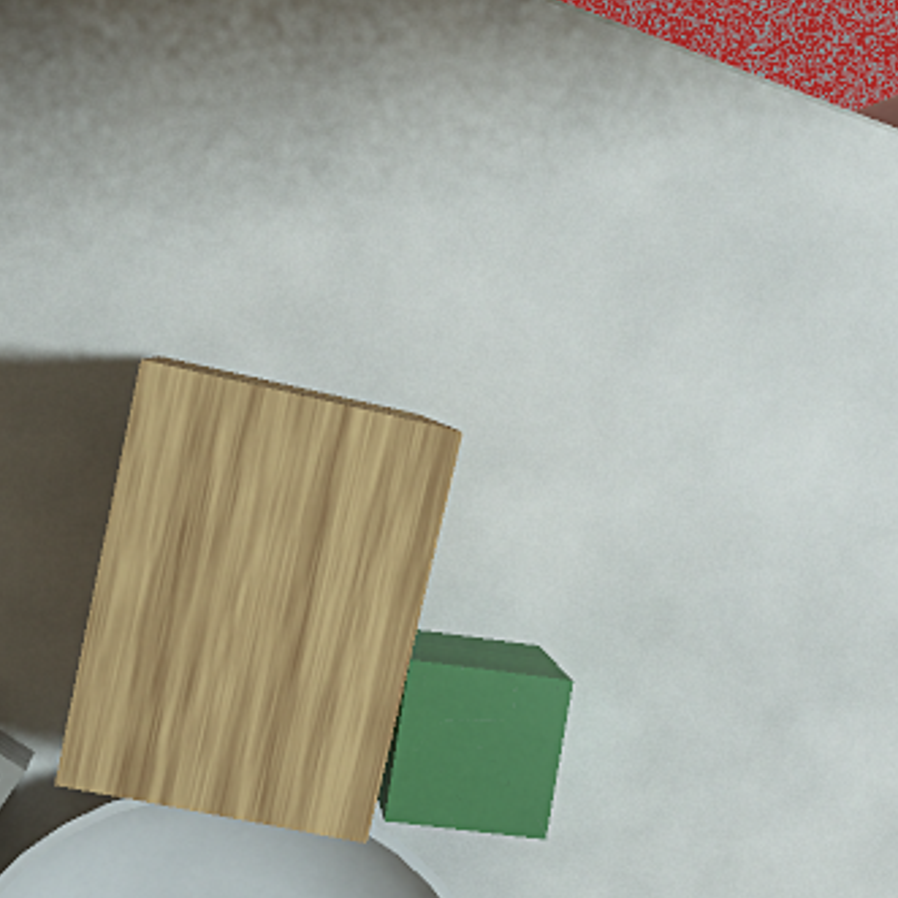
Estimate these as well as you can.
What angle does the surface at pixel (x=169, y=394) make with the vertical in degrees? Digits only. 90
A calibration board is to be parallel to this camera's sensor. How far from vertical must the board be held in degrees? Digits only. 80
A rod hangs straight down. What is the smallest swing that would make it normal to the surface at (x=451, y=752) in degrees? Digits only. 0
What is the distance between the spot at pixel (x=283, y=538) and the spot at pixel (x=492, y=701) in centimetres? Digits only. 7.3
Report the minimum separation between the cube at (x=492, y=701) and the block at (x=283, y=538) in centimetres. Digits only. 0.5
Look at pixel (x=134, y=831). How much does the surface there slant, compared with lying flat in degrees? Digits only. 44
